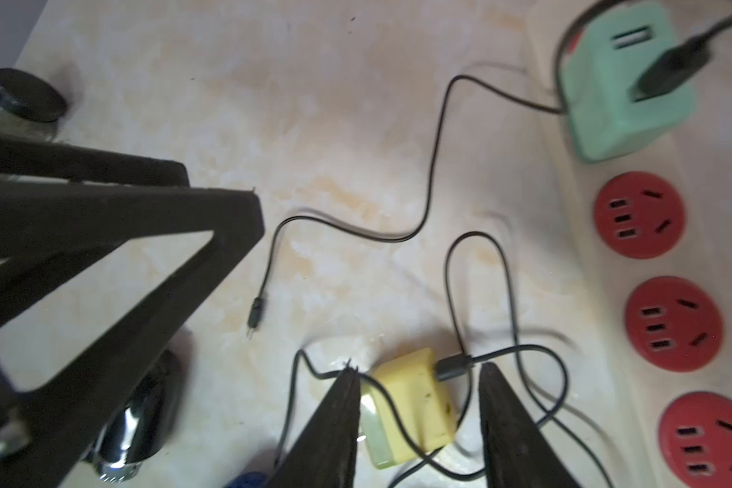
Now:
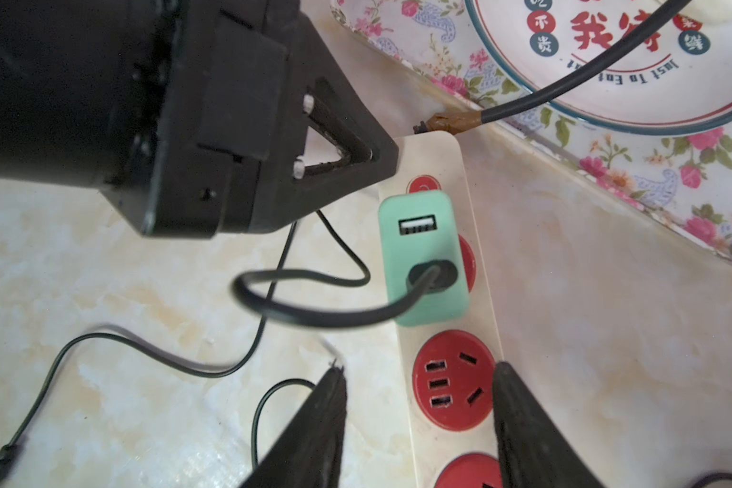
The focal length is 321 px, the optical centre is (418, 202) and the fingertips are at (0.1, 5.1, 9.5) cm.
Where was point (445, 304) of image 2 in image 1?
[665, 111]
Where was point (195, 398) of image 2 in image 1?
[384, 260]
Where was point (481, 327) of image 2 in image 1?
[666, 166]
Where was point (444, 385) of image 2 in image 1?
[628, 219]
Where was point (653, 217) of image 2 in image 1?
out of view
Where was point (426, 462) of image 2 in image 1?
[611, 285]
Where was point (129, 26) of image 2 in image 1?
out of view
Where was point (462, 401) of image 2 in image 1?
[648, 232]
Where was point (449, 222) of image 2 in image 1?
[667, 30]
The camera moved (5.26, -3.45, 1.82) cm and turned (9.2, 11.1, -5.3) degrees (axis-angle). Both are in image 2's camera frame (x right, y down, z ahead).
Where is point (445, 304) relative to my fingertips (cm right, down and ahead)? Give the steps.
Same point in image 1: (665, 111)
Lens distortion: small
With the camera's turn undone = (665, 111) rotated by (-9.2, -11.1, 5.3) degrees = (577, 189)
Shift in x = 577 − 445 = 132 px
Pixels from centre = 577 − 418 = 159 px
Depth = (focal length × move right − pixels from centre × move ahead) / shift = (321 × 5.26 − 159 × 1.82) / 132 = (1688.46 − 289.38) / 132 = 1399.08 / 132 = 10.6 cm
Right of the camera ≈ 0.9 cm
Down from the camera ≈ 3.1 cm
Offset = (right, down, depth) − fingertips = (0.9, 3.1, 10.6) − (0.1, 5.1, 9.5) = (0.8, -2.0, 1.1) cm
If I closed now, would that point be between the fingertips? no
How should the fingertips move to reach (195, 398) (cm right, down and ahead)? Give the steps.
Same point in image 1: (384, 260)
Lens distortion: small
With the camera's turn undone = (384, 260) rotated by (-9.2, -11.1, 5.3) degrees = (308, 312)
Shift in x = 308 − 195 = 113 px
Pixels from centre = 308 − 418 = -110 px
Depth = (focal length × move right − pixels from centre × move ahead) / shift = (321 × 5.26 − (-110) × 1.82) / 113 = (1688.46 − (-200.2)) / 113 = 1888.66 / 113 = 16.7 cm
Right of the camera ≈ -11.6 cm
Down from the camera ≈ 9.5 cm
Offset = (right, down, depth) − fingertips = (-11.6, 9.5, 16.7) − (0.1, 5.1, 9.5) = (-11.7, 4.4, 7.2) cm
If I closed now, would that point be between the fingertips? no
